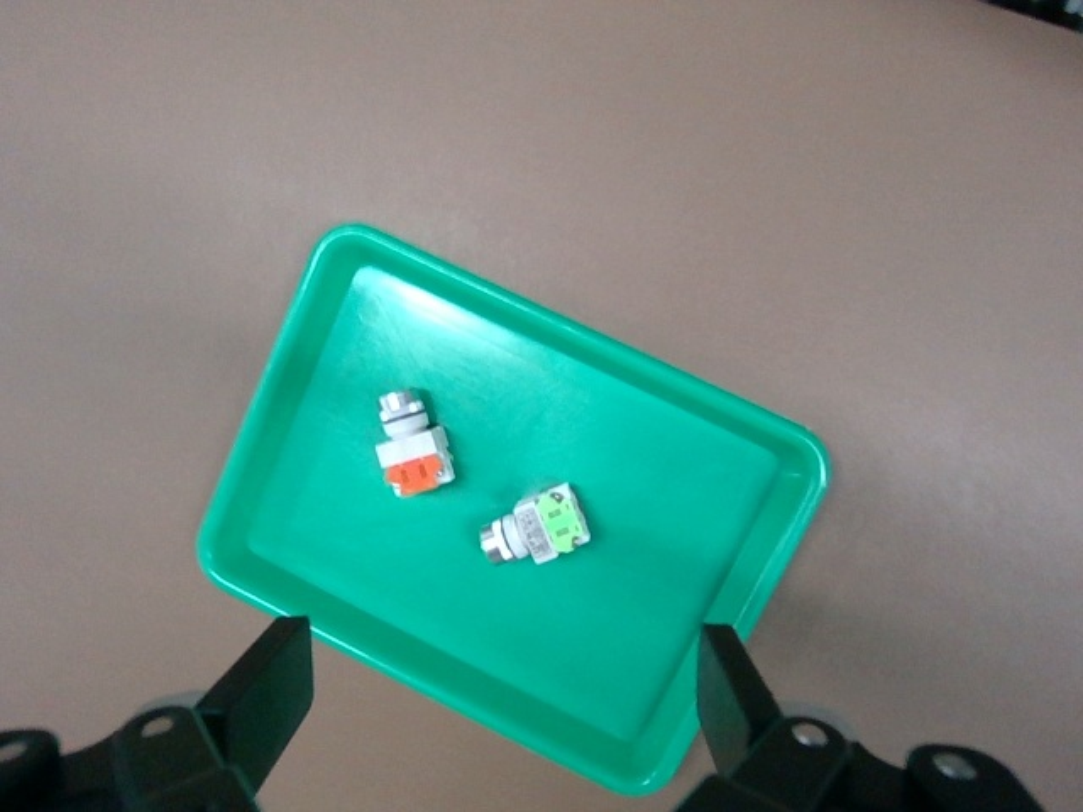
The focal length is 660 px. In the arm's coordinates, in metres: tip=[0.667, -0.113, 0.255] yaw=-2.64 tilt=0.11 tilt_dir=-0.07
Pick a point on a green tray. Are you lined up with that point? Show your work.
Green tray: pixel (566, 652)
Going straight down, the gripper lands at: (566, 506)
Error right in the image ≈ -0.005 m
Error up in the image ≈ -0.101 m
Image right, in the arm's axes = (cos(yaw), sin(yaw)) = (cos(-2.64), sin(-2.64)) = (-0.877, -0.481)
Image up, in the arm's axes = (-sin(yaw), cos(yaw)) = (0.481, -0.877)
Move = error right × image right + error up × image up = -0.005 × (-0.877, -0.481) + (-0.101) × (0.481, -0.877) = (-0.044, 0.091) m
Target = tip + move = (0.667, -0.113) + (-0.044, 0.091) = (0.623, -0.022) m
Length of the move = √((-0.044)² + 0.091²) = 0.101 m
Lined up (within 0.02 m)? 0.101 ≥ 0.02, so no
